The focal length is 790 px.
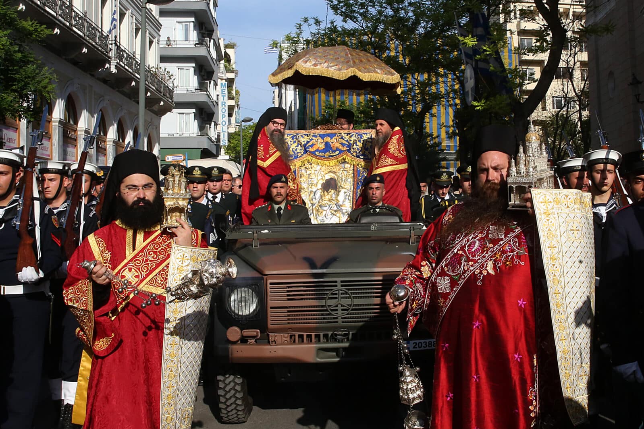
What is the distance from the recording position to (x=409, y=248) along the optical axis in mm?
6736

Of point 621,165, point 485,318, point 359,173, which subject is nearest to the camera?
point 485,318

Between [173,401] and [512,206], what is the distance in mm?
1920

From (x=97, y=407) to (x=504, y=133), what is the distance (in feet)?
8.05

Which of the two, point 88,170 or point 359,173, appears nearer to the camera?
point 88,170

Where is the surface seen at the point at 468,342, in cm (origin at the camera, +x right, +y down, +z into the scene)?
(71, 62, 375)

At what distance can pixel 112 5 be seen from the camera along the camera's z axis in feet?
108

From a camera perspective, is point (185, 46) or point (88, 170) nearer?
point (88, 170)

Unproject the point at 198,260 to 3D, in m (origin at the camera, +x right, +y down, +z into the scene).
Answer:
(-0.61, 0.23, 3.95)

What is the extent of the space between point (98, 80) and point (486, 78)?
64.9 feet

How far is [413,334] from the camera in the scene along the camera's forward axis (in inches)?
239

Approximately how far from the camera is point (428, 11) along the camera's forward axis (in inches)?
878

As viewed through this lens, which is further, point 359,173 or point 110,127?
point 110,127

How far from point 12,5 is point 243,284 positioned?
16600 millimetres

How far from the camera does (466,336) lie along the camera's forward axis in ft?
12.4

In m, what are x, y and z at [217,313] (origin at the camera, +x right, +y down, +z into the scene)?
(-0.82, 0.78, 6.23)

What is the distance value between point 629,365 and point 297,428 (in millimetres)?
3139

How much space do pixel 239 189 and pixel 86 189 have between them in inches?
244

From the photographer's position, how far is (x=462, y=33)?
624 inches

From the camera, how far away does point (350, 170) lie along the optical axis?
32.1 ft

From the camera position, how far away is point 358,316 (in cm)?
609

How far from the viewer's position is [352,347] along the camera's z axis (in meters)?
6.03

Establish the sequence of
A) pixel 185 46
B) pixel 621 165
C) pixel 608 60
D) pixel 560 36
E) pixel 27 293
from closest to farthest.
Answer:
pixel 621 165, pixel 27 293, pixel 560 36, pixel 608 60, pixel 185 46
